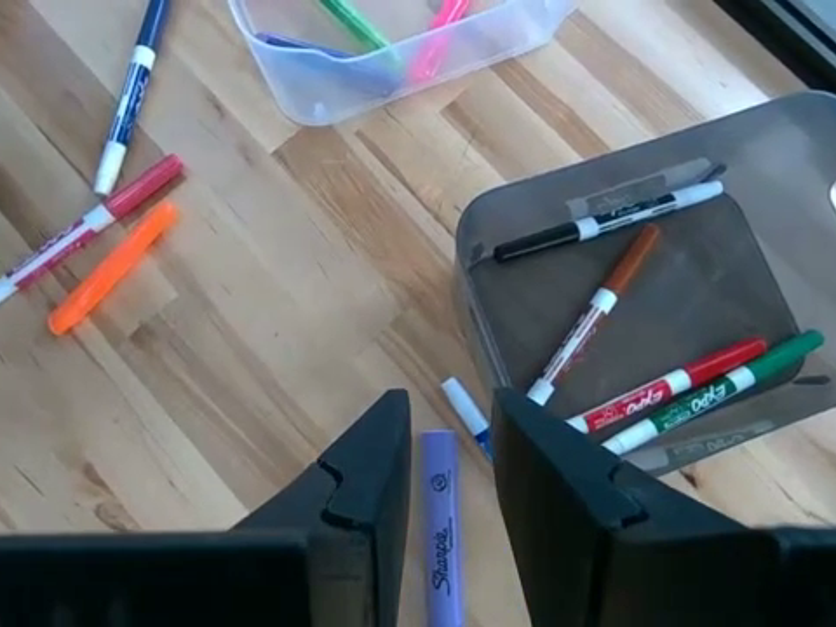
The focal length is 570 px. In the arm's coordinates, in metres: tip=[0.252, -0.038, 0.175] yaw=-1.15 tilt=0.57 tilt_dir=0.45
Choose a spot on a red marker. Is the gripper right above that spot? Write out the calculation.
Red marker: at (727, 359)
Going straight down, the gripper lands at: (426, 426)
Offset right in the image: about 0.158 m
Offset up in the image: about 0.035 m
Image right, in the arm's axes = (cos(yaw), sin(yaw)) = (cos(-1.15), sin(-1.15)) = (0.408, -0.913)
Image up, in the arm's axes = (-sin(yaw), cos(yaw)) = (0.913, 0.408)
Move = offset right * image right + offset up * image up = 0.158 * (0.408, -0.913) + 0.035 * (0.913, 0.408) = (0.096, -0.130) m
Goal = tip + move = (0.252, -0.038) + (0.096, -0.130) = (0.348, -0.168) m
Length of the move = sqrt(0.096^2 + (-0.130)^2) = 0.162 m
Lined up (within 0.02 m)? 0.162 >= 0.02, so no
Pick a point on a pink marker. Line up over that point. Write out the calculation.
Pink marker: at (122, 202)
Going straight down, the gripper lands at: (426, 426)
Offset right in the image: about -0.163 m
Offset up in the image: about 0.117 m
Image right, in the arm's axes = (cos(yaw), sin(yaw)) = (cos(-1.15), sin(-1.15)) = (0.408, -0.913)
Image up, in the arm's axes = (-sin(yaw), cos(yaw)) = (0.913, 0.408)
Move = offset right * image right + offset up * image up = -0.163 * (0.408, -0.913) + 0.117 * (0.913, 0.408) = (0.040, 0.197) m
Goal = tip + move = (0.252, -0.038) + (0.040, 0.197) = (0.292, 0.159) m
Length of the move = sqrt(0.040^2 + 0.197^2) = 0.201 m
Lined up before moving (within 0.02 m)? 0.201 >= 0.02, so no
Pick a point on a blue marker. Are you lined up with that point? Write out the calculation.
Blue marker: at (150, 35)
Going straight down, the gripper lands at: (426, 426)
Offset right in the image: about -0.157 m
Offset up in the image: about 0.217 m
Image right, in the arm's axes = (cos(yaw), sin(yaw)) = (cos(-1.15), sin(-1.15)) = (0.408, -0.913)
Image up, in the arm's axes = (-sin(yaw), cos(yaw)) = (0.913, 0.408)
Move = offset right * image right + offset up * image up = -0.157 * (0.408, -0.913) + 0.217 * (0.913, 0.408) = (0.134, 0.232) m
Goal = tip + move = (0.252, -0.038) + (0.134, 0.232) = (0.386, 0.194) m
Length of the move = sqrt(0.134^2 + 0.232^2) = 0.268 m
Lined up (within 0.02 m)? 0.268 >= 0.02, so no
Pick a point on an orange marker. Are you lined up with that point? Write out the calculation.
Orange marker: at (126, 255)
Going straight down, the gripper lands at: (426, 426)
Offset right in the image: about -0.159 m
Offset up in the image: about 0.088 m
Image right, in the arm's axes = (cos(yaw), sin(yaw)) = (cos(-1.15), sin(-1.15)) = (0.408, -0.913)
Image up, in the arm's axes = (-sin(yaw), cos(yaw)) = (0.913, 0.408)
Move = offset right * image right + offset up * image up = -0.159 * (0.408, -0.913) + 0.088 * (0.913, 0.408) = (0.015, 0.181) m
Goal = tip + move = (0.252, -0.038) + (0.015, 0.181) = (0.267, 0.143) m
Length of the move = sqrt(0.015^2 + 0.181^2) = 0.182 m
Lined up (within 0.02 m)? 0.182 >= 0.02, so no
